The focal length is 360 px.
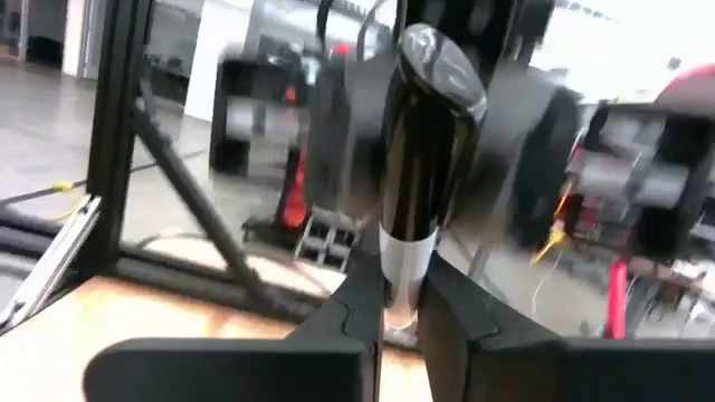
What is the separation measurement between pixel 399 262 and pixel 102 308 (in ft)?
1.521

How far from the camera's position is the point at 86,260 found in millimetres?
451

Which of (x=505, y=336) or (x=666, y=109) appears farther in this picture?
(x=666, y=109)

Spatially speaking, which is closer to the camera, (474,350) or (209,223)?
(474,350)

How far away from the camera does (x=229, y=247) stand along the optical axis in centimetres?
45.9

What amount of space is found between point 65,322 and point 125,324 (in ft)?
0.181

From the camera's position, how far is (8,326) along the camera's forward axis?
1.154 ft

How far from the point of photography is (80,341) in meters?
0.362

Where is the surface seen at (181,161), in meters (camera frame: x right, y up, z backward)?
(-0.217, 0.050, -0.439)

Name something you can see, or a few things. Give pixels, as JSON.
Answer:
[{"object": "black-capped marker", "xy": [422, 133]}]

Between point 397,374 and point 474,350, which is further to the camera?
point 397,374

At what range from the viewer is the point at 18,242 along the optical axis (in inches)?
17.76

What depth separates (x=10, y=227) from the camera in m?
0.478

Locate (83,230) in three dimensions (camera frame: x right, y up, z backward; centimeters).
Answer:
(-32.7, -3.3, -42.3)

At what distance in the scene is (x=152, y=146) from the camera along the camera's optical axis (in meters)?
0.426

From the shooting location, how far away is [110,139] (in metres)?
0.421

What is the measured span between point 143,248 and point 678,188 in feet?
1.941

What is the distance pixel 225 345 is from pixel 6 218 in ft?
2.132
